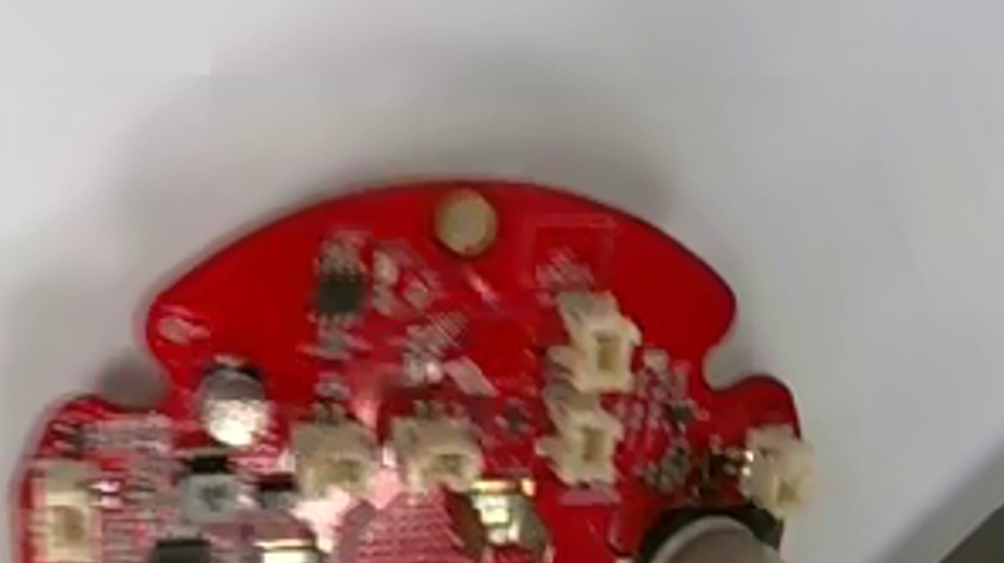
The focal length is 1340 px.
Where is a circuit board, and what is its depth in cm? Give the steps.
Position in the image: (517, 398)
Edges: (18, 527), (666, 527)
Size in pixels = 666 - 18 = 648 px
True size ~ 7.5 cm
Distance = focal length * true size / size in pixels = 1340 * 7.5 / 648 = 15.5 cm
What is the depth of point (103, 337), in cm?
14.6
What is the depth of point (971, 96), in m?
0.163
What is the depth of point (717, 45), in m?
0.153
